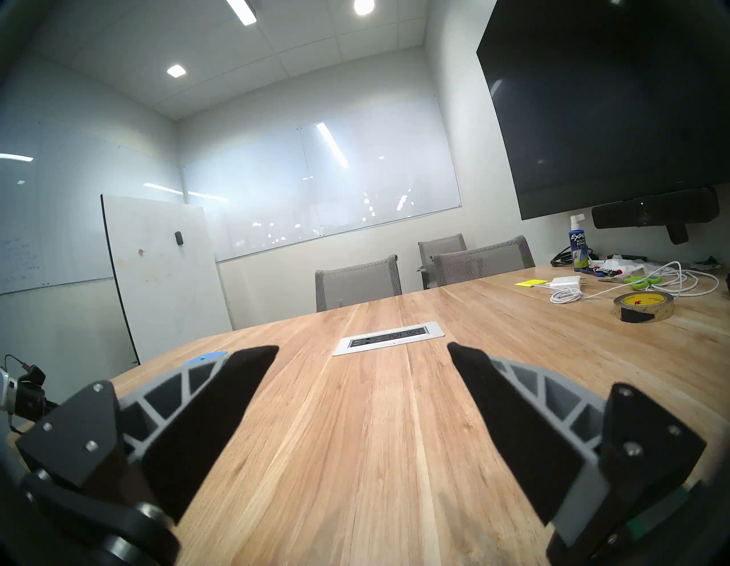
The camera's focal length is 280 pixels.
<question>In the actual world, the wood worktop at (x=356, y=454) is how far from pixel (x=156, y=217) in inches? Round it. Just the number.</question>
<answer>109</answer>
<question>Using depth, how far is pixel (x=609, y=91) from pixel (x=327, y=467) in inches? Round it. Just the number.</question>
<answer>41</answer>
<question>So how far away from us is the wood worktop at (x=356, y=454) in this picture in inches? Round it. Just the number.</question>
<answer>11</answer>
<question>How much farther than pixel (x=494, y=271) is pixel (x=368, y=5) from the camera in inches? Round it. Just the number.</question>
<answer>32</answer>
